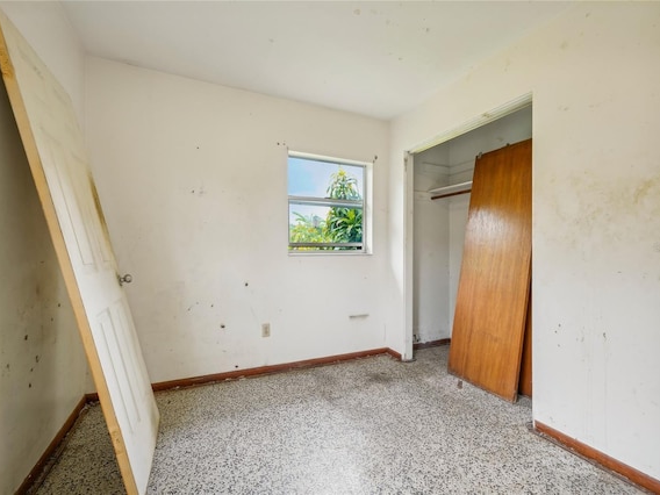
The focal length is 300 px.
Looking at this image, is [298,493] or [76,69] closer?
[298,493]

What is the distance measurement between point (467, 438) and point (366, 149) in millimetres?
2491

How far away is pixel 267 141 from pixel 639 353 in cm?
269

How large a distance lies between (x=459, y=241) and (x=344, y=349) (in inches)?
71.5

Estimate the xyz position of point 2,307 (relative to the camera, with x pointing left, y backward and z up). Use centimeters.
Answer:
(128, -113, -23)

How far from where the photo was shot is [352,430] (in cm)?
177

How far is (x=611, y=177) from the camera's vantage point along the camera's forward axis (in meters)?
1.50

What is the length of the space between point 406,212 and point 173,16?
2.25 m

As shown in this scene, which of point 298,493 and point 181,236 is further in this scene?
point 181,236

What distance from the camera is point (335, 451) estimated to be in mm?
1575

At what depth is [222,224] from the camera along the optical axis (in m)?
2.41

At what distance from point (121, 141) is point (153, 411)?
1845 mm

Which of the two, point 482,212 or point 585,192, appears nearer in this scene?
point 585,192

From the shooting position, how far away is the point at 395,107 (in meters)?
2.82

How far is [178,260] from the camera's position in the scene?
89.5 inches

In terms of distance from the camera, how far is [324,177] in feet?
9.58

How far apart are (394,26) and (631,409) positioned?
2353 millimetres

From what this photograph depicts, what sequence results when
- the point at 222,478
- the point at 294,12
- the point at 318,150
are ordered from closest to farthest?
1. the point at 222,478
2. the point at 294,12
3. the point at 318,150

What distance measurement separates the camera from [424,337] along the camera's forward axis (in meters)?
3.38

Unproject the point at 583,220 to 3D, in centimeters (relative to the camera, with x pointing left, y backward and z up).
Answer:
(-135, -161, 15)

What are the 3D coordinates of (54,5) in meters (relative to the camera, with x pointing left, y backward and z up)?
(1.48, -1.56, 1.29)

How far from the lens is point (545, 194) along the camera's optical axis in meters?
1.78

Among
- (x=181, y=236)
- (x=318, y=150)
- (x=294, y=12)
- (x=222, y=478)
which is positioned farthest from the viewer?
(x=318, y=150)
